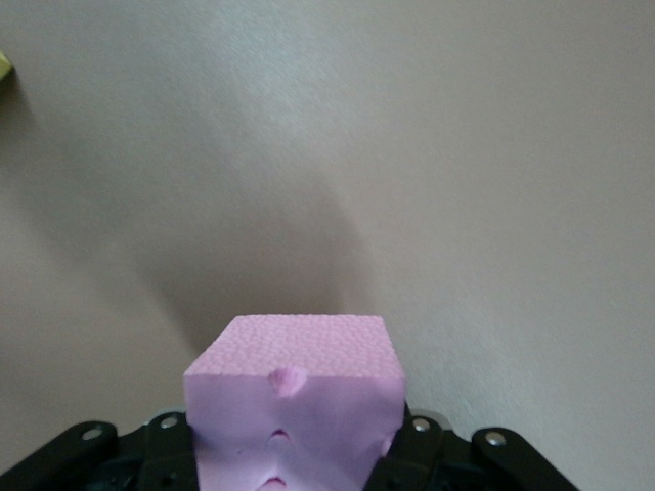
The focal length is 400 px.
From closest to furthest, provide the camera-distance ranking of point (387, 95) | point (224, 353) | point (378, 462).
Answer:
1. point (378, 462)
2. point (224, 353)
3. point (387, 95)

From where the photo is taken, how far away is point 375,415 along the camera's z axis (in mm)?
106

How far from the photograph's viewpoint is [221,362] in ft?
0.362

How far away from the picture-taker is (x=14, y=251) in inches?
7.68

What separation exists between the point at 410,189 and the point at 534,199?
0.062 meters

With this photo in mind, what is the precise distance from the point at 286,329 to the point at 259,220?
0.075 metres

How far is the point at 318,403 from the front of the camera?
10.5 cm

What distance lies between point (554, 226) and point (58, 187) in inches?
9.64

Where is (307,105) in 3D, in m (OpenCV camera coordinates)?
(-0.011, -0.069, 0.189)

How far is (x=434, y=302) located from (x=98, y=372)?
175mm

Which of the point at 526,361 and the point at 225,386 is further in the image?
the point at 526,361

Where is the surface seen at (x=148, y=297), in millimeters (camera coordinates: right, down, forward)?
(-91, 24, 198)

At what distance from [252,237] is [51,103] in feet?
0.377

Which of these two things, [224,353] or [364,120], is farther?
[364,120]

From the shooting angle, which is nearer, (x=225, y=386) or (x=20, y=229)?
(x=225, y=386)

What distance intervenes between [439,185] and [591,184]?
0.075m

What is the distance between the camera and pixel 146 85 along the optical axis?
188mm

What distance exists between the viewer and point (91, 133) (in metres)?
0.190

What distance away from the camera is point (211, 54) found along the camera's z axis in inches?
7.35

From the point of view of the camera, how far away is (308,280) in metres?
0.198

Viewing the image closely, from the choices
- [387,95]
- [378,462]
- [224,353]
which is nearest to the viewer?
[378,462]

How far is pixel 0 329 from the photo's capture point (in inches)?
7.83

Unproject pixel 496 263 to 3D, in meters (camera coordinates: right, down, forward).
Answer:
(0.083, 0.007, 0.198)
